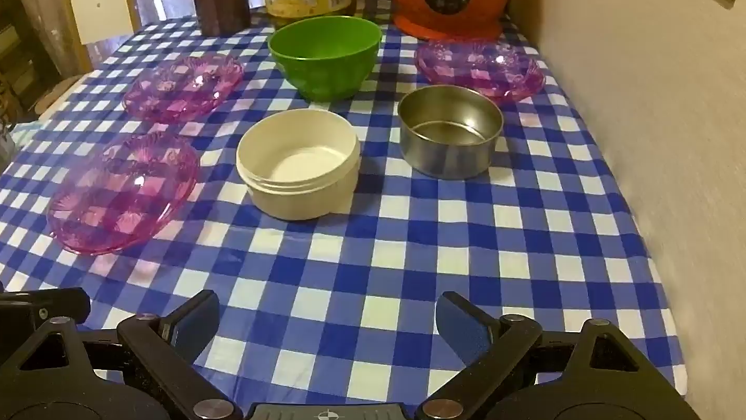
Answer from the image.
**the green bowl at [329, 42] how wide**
12.2 cm

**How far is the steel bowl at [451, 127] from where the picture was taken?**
43.2 cm

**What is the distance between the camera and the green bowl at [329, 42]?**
53.2 cm

